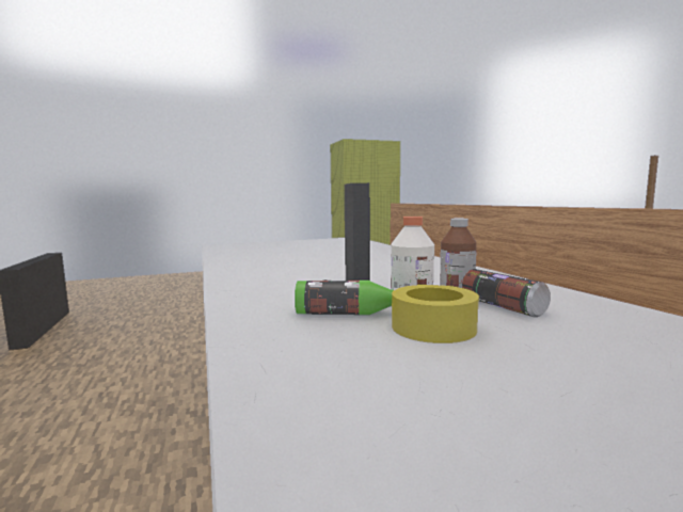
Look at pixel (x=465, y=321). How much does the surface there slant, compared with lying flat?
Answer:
90°
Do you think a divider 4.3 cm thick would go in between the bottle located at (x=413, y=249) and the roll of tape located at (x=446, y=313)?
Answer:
no
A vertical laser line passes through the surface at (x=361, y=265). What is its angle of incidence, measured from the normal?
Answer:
90°
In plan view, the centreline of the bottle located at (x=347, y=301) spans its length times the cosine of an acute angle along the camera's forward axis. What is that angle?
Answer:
85°
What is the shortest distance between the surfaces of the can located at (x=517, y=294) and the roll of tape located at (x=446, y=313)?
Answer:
8.0 cm
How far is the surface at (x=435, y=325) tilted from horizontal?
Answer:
90°
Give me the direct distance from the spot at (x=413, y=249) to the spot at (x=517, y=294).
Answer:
16.5 cm
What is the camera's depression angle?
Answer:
9°
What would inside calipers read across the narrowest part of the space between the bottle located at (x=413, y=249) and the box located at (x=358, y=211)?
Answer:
8.4 cm
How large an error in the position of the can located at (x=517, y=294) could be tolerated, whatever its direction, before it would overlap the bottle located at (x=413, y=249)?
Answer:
6.1 cm
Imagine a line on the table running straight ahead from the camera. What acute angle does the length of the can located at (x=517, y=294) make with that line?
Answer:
28°
